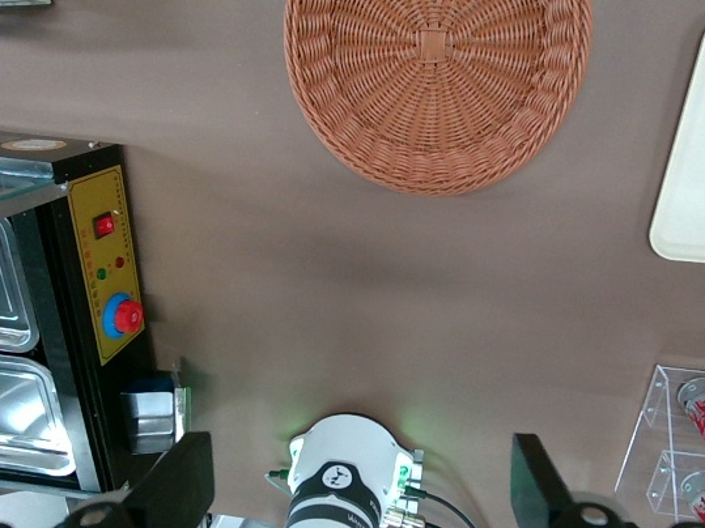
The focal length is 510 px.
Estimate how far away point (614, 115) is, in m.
0.544
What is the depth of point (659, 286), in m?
0.618
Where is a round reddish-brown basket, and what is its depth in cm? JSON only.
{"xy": [436, 68], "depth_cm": 53.4}
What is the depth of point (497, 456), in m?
0.752
